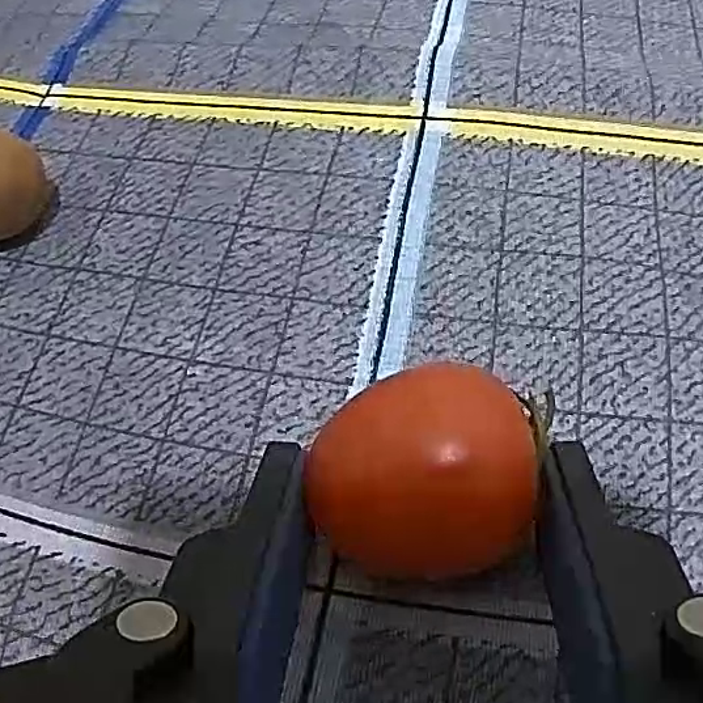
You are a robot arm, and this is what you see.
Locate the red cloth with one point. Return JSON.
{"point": null}
Where in the image do you see the red tomato, and how far from the camera (in metres)? Return JSON.
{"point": [424, 469], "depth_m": 0.102}
Where in the image do you see a plaid cloth, and how far from the camera (in metres)? Return JSON.
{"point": [690, 54], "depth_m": 0.202}
